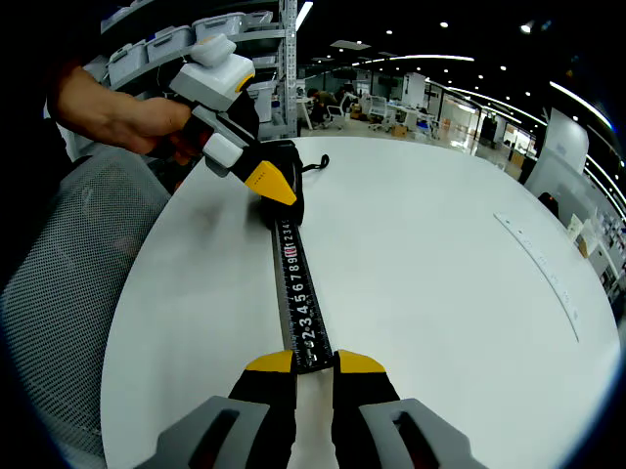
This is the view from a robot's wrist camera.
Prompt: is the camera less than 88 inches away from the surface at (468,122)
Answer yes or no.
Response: No.

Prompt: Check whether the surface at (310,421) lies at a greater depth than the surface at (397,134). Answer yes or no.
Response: No.

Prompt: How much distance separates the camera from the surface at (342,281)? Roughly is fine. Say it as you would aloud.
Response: Seven inches.

